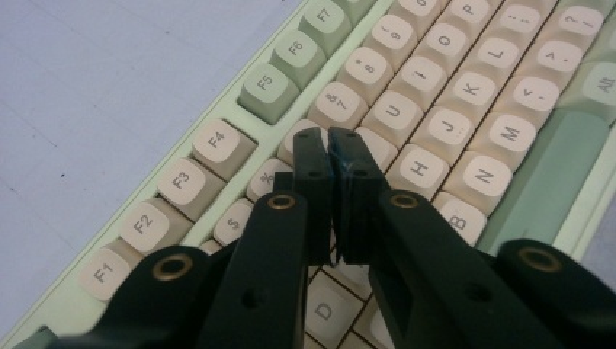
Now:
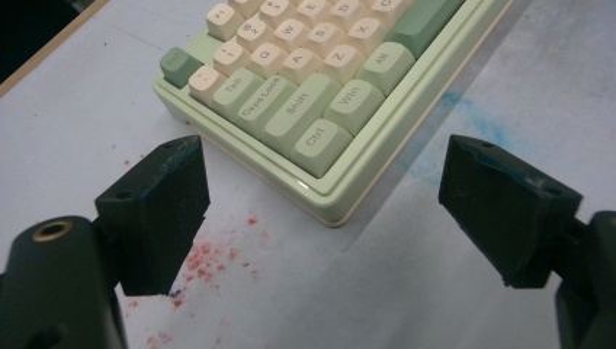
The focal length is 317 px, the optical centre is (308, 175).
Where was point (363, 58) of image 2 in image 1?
out of view
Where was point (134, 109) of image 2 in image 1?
out of view
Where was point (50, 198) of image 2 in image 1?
out of view
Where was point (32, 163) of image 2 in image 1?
out of view
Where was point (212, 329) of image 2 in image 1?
out of view
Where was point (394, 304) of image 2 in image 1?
out of view
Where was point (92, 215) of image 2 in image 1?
out of view
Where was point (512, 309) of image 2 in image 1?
out of view
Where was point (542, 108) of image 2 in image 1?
out of view
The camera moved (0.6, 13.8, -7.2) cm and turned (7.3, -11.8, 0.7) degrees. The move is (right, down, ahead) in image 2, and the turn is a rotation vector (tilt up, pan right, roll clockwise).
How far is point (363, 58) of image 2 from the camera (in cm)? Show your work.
Match in image 1: out of view, so can't triangulate
Estimated depth ≈ 14.4 cm
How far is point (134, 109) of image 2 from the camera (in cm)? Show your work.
Match in image 1: out of view, so can't triangulate
Estimated depth ≈ 23.3 cm
